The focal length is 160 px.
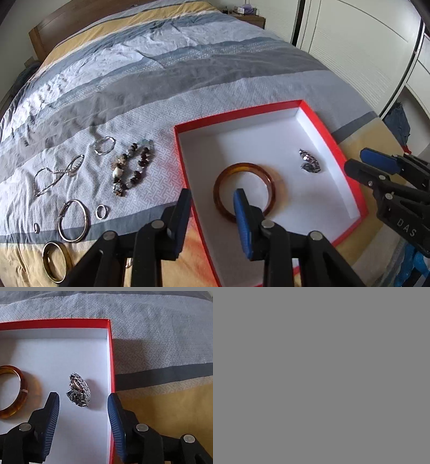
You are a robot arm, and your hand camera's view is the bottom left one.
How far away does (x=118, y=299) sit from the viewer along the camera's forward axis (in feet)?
0.929

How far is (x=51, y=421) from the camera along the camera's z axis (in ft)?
0.295

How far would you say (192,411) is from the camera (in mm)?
184

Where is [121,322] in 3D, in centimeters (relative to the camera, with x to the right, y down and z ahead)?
(2.6, -8.9, 25.4)

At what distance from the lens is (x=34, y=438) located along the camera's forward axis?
0.074m

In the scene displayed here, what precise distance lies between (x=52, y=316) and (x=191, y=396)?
0.255 meters

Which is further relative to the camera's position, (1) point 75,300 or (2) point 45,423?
(1) point 75,300

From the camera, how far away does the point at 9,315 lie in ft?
0.835

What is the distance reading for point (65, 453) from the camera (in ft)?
0.535

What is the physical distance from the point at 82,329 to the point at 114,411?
0.153m

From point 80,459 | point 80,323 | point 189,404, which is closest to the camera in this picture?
point 80,459

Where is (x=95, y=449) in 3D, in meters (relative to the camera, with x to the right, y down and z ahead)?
(-0.010, 0.081, 0.167)

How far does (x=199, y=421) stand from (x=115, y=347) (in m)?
0.158

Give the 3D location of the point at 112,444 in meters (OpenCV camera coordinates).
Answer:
(0.007, 0.065, 0.146)

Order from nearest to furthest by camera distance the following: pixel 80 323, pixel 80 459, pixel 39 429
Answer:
pixel 39 429
pixel 80 459
pixel 80 323

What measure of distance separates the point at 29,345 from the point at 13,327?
39mm

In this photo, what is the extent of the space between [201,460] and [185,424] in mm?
128

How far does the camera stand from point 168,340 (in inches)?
9.43

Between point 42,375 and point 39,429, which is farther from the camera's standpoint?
point 42,375

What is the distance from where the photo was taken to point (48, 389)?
0.196 meters

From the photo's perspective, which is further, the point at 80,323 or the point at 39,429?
the point at 80,323

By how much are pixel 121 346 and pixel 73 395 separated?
0.335 feet

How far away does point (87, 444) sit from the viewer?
17.0cm
